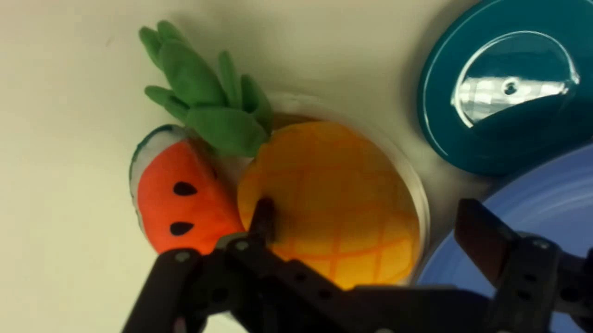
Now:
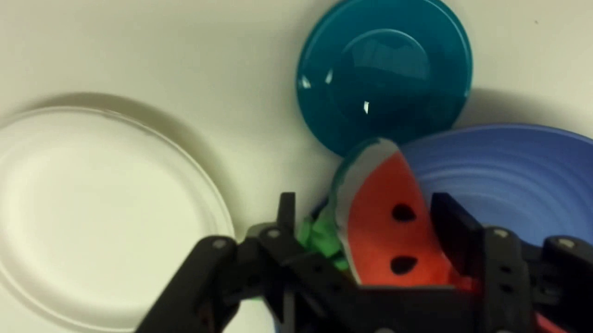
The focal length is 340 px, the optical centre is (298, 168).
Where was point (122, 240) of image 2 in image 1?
hidden
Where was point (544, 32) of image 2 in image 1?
out of view
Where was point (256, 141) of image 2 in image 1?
hidden
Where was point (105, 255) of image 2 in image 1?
hidden
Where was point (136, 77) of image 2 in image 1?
hidden
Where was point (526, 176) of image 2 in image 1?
out of view
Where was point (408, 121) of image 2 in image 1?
[546, 131]
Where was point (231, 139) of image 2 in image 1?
hidden
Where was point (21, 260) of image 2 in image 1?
hidden
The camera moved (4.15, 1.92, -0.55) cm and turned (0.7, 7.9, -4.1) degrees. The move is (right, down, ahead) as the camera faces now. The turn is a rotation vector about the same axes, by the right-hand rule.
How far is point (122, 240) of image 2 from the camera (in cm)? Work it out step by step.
Same point in image 1: hidden, so can't triangulate
Estimated depth ≈ 24.4 cm
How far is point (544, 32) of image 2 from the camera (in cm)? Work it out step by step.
Same point in image 1: out of view, so can't triangulate
Estimated depth ≈ 19.4 cm
